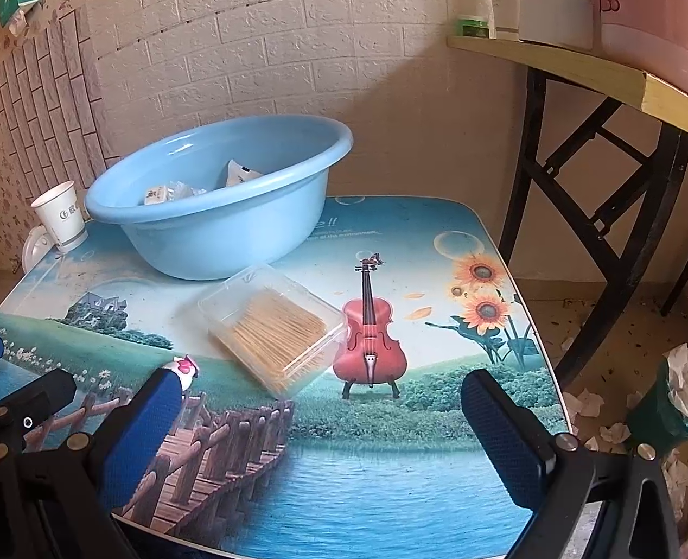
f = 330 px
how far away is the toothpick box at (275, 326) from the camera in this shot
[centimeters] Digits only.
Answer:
21.7
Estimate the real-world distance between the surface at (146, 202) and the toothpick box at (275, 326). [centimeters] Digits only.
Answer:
17.5
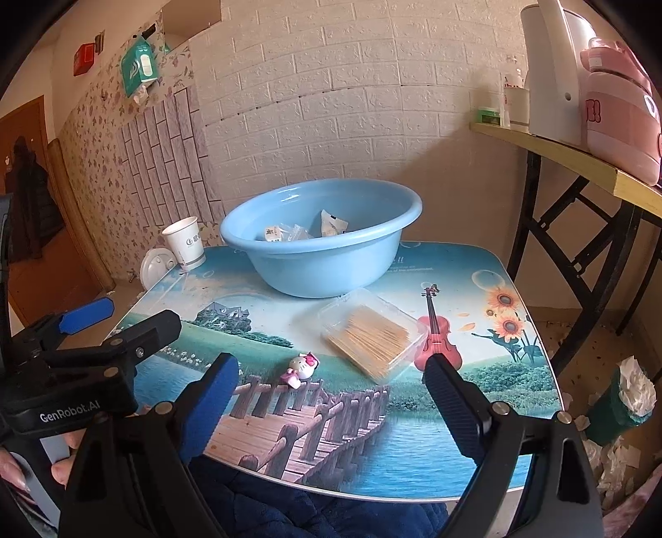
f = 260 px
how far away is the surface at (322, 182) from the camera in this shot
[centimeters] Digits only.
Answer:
40.9
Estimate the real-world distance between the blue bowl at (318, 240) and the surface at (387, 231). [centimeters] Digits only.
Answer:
6.4
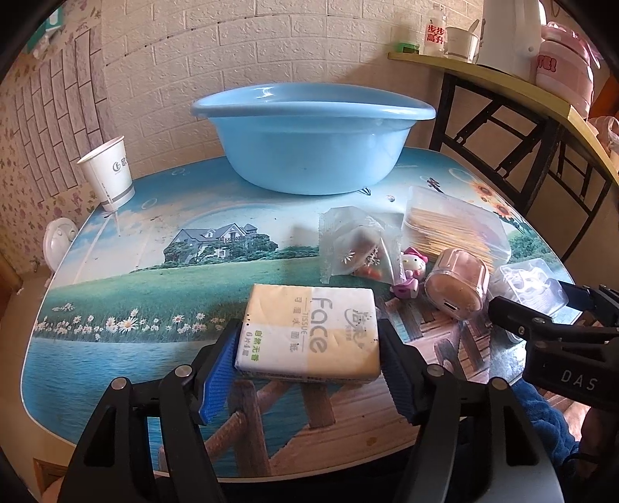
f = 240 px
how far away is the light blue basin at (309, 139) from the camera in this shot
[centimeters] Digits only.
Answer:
15.4
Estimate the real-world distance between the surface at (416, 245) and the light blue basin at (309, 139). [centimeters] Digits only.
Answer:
11.2
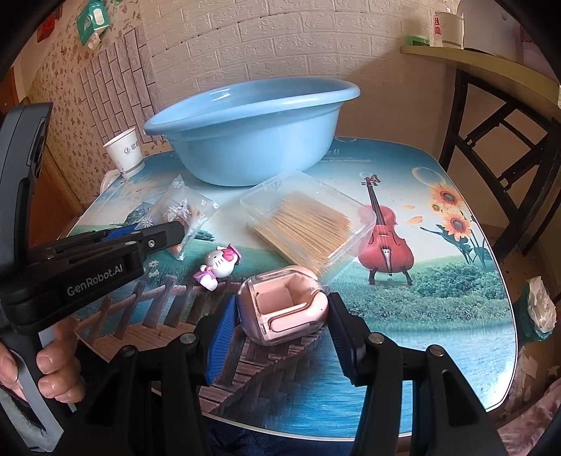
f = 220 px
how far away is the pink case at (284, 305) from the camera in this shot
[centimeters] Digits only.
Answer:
10.8
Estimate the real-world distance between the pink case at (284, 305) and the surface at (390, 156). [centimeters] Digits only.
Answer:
25.6
